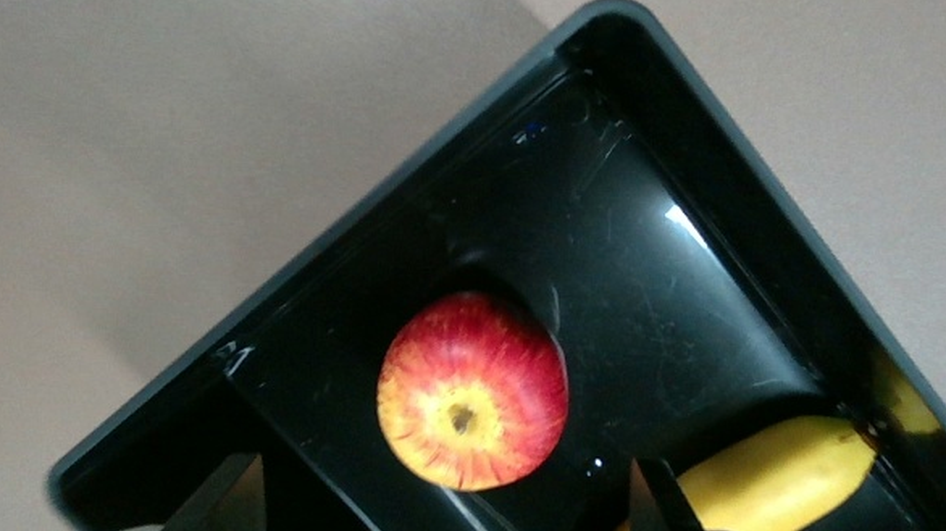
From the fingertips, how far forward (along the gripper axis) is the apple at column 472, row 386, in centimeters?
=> 5.9 centimeters in the pointing direction.
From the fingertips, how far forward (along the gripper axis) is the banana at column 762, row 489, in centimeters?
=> 9.0 centimeters in the pointing direction.
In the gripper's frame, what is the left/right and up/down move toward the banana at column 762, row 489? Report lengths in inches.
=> You'd move 4.9 inches to the right and 1.7 inches down.
